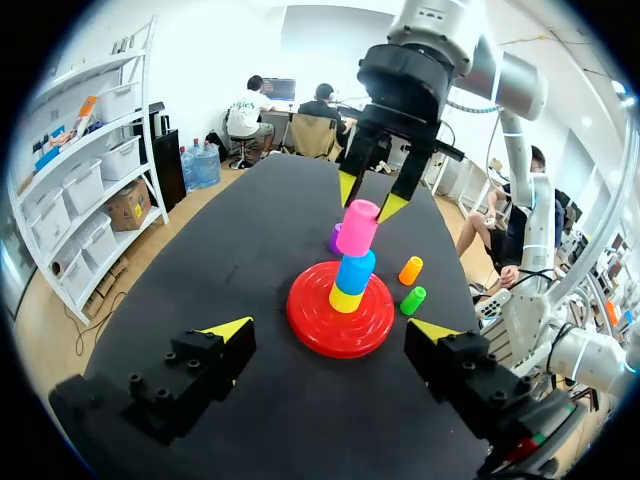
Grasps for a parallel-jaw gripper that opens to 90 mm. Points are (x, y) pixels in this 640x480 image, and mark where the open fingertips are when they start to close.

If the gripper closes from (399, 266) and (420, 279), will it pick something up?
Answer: Yes

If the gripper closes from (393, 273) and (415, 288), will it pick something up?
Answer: No

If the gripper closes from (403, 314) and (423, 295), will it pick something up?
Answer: Yes

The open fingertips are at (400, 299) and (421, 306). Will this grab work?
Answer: Yes

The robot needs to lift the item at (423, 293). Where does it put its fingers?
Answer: [[400, 294], [421, 311]]

